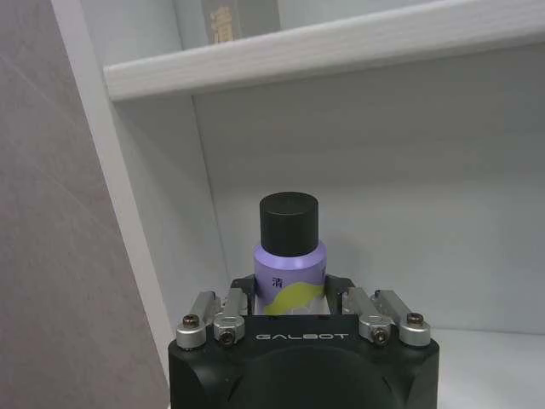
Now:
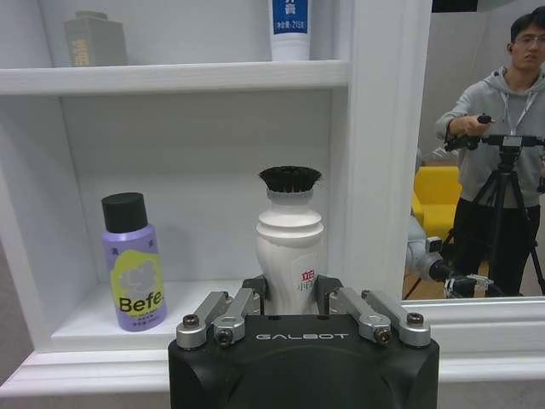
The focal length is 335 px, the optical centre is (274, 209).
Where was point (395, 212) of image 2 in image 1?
out of view
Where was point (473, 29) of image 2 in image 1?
out of view
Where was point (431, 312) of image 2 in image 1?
out of view
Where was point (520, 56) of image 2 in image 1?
out of view
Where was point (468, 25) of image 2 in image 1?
out of view
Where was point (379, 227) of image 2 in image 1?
out of view
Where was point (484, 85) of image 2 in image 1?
out of view
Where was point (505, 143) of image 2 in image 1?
out of view
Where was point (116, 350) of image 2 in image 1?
out of view
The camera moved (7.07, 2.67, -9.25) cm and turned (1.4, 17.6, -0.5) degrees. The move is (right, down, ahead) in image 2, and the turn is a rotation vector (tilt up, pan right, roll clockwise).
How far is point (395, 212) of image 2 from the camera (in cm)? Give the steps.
Match in image 1: out of view, so can't triangulate
Depth ≈ 23.9 cm
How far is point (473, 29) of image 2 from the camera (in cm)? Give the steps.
Match in image 1: out of view, so can't triangulate
Depth ≈ 320.1 cm
